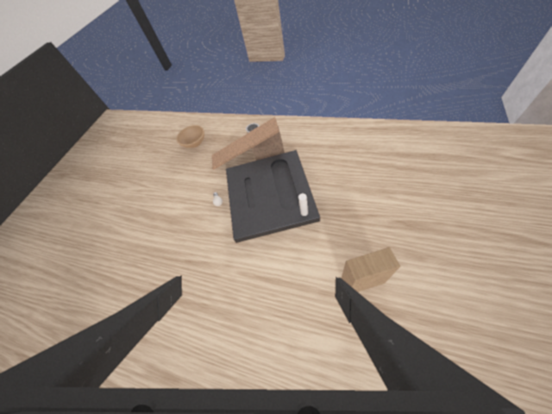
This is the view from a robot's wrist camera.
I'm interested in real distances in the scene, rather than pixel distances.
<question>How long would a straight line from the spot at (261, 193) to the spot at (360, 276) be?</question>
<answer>About 294 millimetres.</answer>
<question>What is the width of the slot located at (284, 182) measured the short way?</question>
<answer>About 43 millimetres.</answer>
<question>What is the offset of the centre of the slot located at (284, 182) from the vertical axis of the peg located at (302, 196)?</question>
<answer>About 96 millimetres.</answer>
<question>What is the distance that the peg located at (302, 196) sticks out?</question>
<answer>About 62 millimetres.</answer>
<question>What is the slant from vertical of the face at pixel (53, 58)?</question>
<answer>About 0 degrees.</answer>
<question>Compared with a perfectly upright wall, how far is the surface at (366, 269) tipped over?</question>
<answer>About 90 degrees.</answer>
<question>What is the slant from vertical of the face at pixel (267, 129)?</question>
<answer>About 70 degrees.</answer>
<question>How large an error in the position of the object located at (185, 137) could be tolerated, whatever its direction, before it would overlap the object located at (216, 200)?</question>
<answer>About 185 millimetres.</answer>
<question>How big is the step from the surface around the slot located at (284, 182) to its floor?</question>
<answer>About 10 millimetres.</answer>
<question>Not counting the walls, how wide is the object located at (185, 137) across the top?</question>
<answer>About 78 millimetres.</answer>
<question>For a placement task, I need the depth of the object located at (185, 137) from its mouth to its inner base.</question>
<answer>About 30 millimetres.</answer>
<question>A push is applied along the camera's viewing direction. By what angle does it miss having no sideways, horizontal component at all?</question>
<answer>About 33 degrees.</answer>
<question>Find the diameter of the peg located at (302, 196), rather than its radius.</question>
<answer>About 15 millimetres.</answer>
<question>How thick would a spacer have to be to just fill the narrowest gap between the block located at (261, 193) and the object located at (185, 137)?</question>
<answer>About 136 millimetres.</answer>
